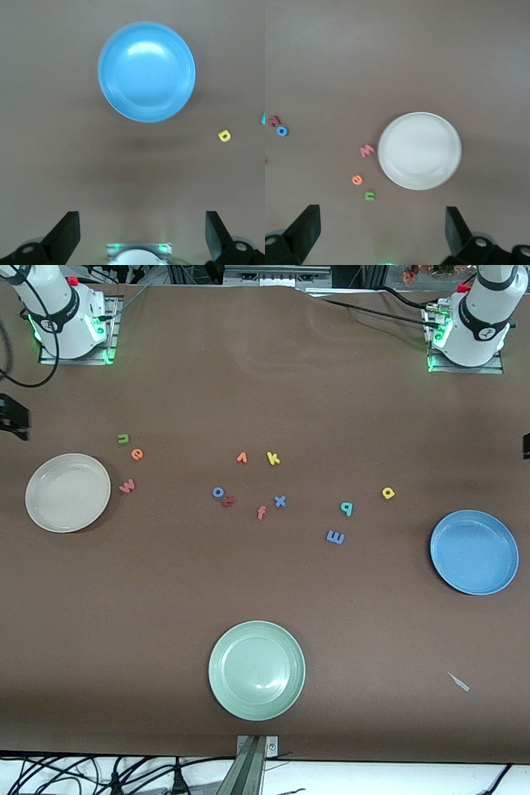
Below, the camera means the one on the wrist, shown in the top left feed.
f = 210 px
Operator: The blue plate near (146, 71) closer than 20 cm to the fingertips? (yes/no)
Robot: No
